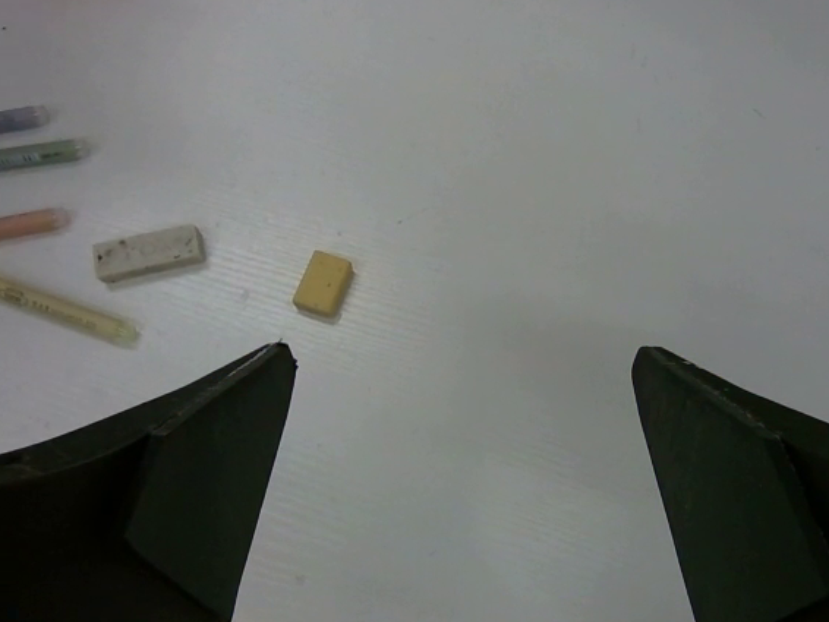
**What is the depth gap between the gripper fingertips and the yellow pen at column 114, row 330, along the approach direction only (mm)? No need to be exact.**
91 mm.

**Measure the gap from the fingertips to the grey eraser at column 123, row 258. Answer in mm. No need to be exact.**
242 mm.

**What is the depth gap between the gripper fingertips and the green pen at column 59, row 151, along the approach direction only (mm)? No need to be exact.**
186 mm.

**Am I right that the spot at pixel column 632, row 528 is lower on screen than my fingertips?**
Yes.

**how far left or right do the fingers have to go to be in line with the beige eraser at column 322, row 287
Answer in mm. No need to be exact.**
75 mm left.

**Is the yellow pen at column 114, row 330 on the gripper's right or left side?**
Left.

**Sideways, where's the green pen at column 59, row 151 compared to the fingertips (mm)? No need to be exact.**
231 mm left.

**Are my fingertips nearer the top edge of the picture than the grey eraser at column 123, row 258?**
No.

